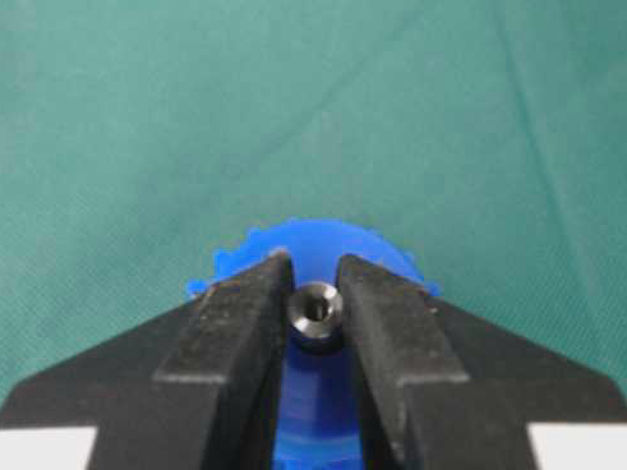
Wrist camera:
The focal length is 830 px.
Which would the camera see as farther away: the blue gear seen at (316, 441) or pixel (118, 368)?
The blue gear seen at (316, 441).

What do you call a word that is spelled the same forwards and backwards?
It is called a palindrome.

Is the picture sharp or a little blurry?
The picture is a little blurry.

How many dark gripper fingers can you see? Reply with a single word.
Two

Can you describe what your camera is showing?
Two dark gripper fingers are on either side of a small dark peg-like part in front of a round blue toothed piece, with a green surface behind.

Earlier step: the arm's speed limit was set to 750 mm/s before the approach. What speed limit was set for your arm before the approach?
750 mm/s

